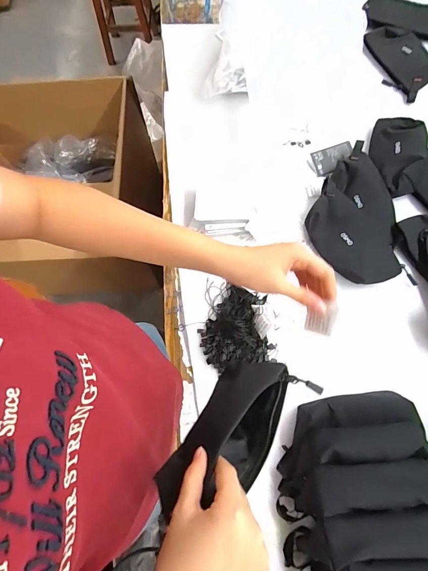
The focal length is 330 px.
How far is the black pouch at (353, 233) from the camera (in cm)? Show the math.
Endpoints: (307, 214), (401, 271)
Actual size ≈ 19.6 cm
Size in the image = sqrt((401 - 307)^2 + (271 - 214)^2) = 110 px
Depth = focal length * actual size / size in the image = 330 * 19.6 / 110 = 58.8 cm
